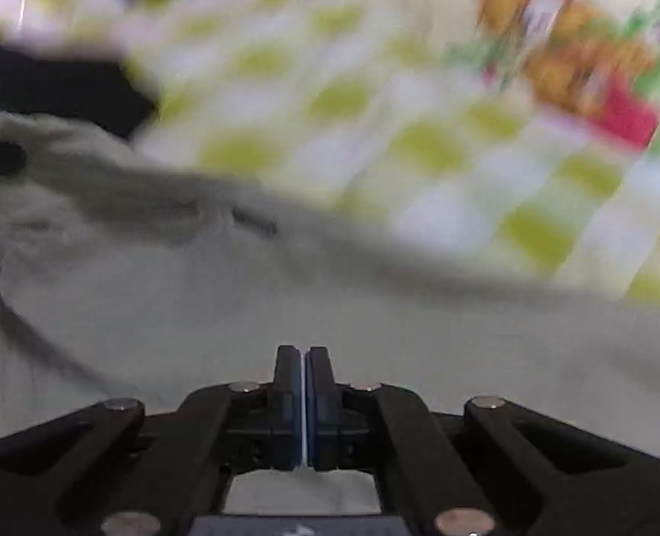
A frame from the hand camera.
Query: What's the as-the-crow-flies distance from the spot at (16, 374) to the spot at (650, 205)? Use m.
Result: 0.504 m.
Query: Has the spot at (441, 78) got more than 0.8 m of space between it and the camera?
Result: No.
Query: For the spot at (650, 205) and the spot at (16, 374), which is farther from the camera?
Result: The spot at (650, 205).
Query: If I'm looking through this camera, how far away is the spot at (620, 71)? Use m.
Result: 0.545 m.
